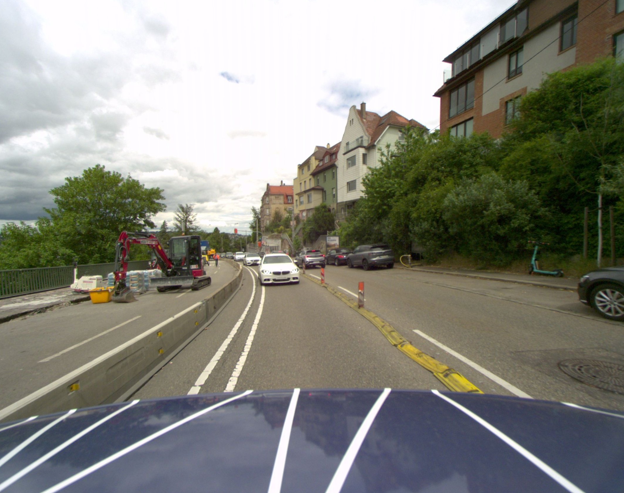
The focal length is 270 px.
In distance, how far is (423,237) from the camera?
1632 centimetres

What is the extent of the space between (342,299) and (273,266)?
5.42m

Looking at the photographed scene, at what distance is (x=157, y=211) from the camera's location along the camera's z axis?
24.3 m

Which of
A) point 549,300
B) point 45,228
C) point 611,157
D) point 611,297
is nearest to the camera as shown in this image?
point 611,297

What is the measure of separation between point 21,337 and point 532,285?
13731 millimetres

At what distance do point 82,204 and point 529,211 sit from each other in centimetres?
2784

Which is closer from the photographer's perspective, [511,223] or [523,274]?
[523,274]

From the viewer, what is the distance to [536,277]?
32.8 ft

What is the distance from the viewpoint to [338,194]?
46617 millimetres

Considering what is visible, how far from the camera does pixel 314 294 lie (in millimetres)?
10066

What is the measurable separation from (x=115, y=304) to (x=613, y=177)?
1468 cm

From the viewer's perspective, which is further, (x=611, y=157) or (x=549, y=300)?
(x=611, y=157)

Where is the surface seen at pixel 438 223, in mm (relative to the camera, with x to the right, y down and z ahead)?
(7173, -1289, 15830)

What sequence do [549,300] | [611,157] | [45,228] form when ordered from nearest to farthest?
[549,300]
[611,157]
[45,228]

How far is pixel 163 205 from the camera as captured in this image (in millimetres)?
24502

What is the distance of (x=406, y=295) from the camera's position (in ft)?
29.4

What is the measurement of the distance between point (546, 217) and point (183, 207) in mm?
83339

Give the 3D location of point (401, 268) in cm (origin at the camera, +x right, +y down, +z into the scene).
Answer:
(537, 136, 1658)

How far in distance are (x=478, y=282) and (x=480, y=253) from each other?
2431mm

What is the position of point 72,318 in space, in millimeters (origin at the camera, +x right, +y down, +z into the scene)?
(-6994, 2098, 7371)

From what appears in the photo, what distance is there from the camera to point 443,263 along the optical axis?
15.2 m

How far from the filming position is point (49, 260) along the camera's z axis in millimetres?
15126
